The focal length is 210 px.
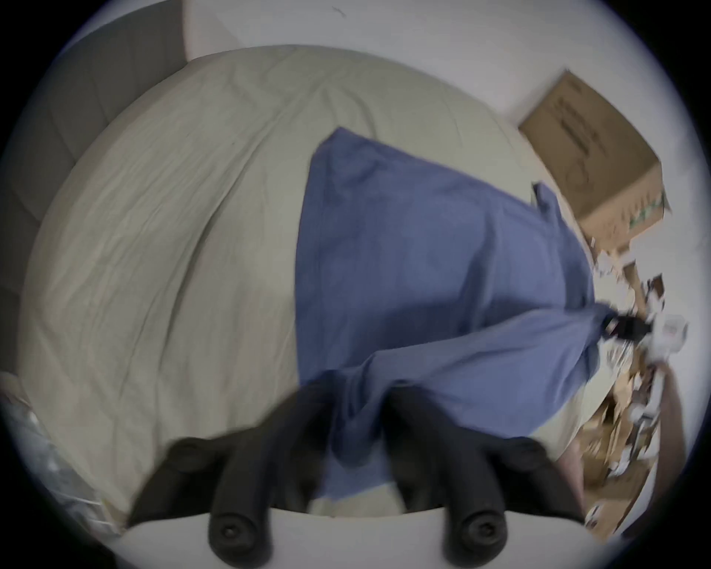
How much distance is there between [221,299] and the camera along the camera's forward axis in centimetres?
13.6

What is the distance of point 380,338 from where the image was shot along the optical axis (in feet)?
0.514

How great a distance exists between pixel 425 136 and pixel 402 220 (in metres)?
0.196

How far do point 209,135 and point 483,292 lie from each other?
37.1 cm

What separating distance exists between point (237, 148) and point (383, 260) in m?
0.206

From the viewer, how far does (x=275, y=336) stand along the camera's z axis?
0.455ft

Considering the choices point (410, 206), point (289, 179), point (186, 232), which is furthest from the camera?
point (410, 206)

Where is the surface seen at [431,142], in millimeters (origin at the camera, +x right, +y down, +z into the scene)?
(117, -221, 264)

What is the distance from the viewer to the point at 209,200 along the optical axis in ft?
0.508

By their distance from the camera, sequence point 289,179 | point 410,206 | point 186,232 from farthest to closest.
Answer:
1. point 410,206
2. point 289,179
3. point 186,232

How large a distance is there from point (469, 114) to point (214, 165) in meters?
0.617

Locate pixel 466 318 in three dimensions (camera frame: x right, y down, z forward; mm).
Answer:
(102, 30, 176)

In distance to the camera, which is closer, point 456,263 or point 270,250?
point 270,250

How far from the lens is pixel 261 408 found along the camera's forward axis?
12.1 centimetres

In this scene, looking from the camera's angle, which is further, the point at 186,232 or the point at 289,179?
the point at 289,179

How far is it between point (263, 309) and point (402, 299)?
0.361 ft

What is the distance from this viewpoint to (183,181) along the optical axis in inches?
6.06

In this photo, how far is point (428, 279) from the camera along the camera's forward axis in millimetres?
187

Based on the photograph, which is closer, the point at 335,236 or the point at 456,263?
the point at 335,236

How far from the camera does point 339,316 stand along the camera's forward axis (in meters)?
0.153

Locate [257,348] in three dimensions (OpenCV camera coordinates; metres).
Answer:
(-0.068, 0.044, 0.133)

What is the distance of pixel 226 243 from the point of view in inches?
5.85

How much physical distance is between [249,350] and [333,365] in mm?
60
